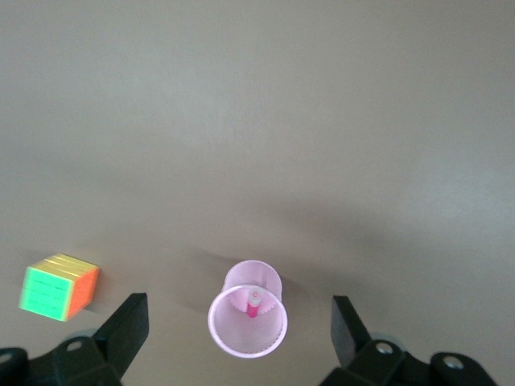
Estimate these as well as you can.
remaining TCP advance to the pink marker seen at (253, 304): 10.3 inches
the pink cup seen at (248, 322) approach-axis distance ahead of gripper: 10.2 inches
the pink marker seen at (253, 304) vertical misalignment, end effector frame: 4.4 inches down
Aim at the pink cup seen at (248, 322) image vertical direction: down
